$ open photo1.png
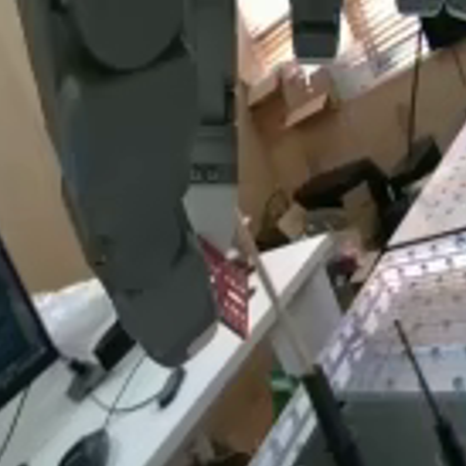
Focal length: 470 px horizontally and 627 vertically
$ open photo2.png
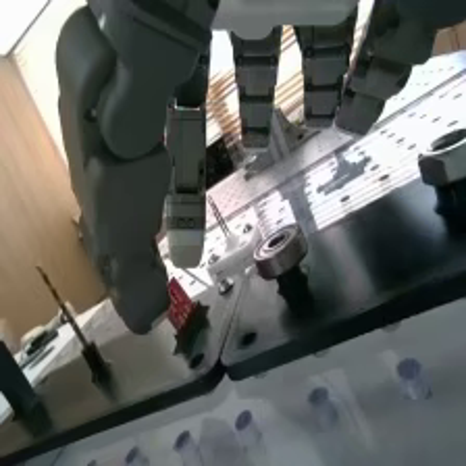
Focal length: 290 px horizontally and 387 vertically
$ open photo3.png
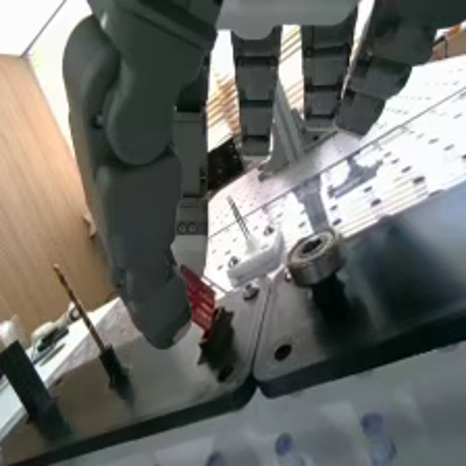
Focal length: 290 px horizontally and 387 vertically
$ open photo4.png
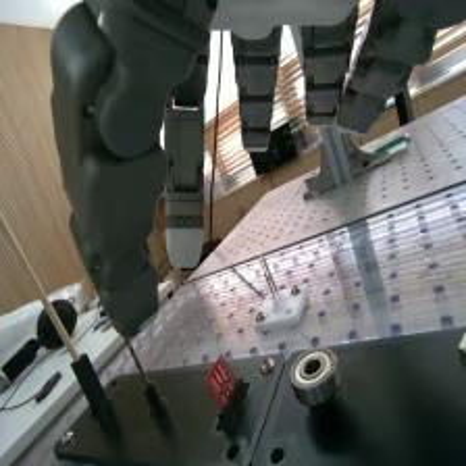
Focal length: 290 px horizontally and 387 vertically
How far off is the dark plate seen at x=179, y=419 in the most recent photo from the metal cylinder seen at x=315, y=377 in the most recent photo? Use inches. 4.0 inches
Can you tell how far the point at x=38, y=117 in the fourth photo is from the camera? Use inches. 103.0 inches
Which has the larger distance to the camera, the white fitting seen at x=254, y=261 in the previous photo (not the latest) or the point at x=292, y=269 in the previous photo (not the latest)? the white fitting seen at x=254, y=261 in the previous photo (not the latest)
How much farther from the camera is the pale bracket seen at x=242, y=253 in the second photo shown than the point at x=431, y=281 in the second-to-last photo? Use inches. 4.6 inches
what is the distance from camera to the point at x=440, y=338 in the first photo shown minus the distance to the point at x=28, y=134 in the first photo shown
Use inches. -84.7 inches
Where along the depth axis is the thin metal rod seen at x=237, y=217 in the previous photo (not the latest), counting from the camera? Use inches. 9.0 inches
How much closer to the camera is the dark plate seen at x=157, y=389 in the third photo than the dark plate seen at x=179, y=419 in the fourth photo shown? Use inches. 2.1 inches
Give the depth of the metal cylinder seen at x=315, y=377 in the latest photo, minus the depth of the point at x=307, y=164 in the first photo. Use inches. -131.3 inches
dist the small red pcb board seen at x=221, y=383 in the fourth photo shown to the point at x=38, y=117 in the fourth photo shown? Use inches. 124.7 inches
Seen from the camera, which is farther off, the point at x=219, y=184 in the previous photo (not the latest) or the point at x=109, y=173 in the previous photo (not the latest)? the point at x=219, y=184 in the previous photo (not the latest)
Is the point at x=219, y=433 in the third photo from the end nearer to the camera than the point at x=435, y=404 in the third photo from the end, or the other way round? the point at x=435, y=404 in the third photo from the end
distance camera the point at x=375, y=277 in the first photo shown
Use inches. 18.1 inches
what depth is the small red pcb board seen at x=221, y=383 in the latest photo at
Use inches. 6.8 inches
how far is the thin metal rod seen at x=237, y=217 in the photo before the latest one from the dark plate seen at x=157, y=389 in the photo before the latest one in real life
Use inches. 4.7 inches
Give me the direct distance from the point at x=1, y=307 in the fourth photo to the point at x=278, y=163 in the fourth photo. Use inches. 91.3 inches
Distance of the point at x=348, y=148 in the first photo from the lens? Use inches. 124.7 inches
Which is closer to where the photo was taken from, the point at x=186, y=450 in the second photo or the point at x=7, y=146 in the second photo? the point at x=186, y=450 in the second photo
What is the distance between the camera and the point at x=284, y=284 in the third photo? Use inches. 5.9 inches
